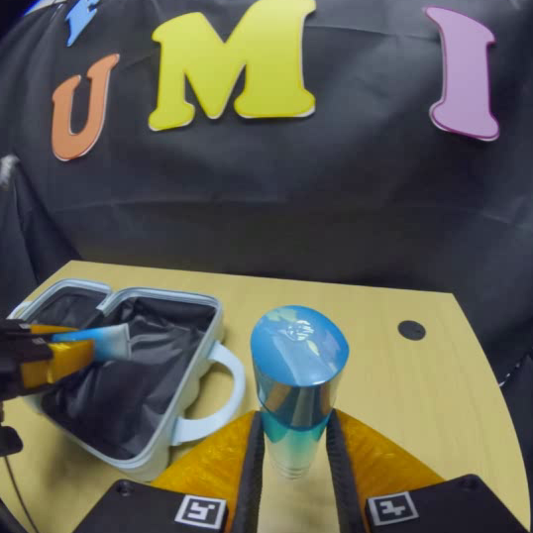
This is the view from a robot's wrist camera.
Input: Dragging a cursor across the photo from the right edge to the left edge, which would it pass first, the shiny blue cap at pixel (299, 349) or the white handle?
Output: the shiny blue cap
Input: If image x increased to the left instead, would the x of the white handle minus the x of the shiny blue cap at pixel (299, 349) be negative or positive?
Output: positive
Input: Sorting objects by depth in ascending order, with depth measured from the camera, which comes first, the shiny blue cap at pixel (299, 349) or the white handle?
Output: the shiny blue cap
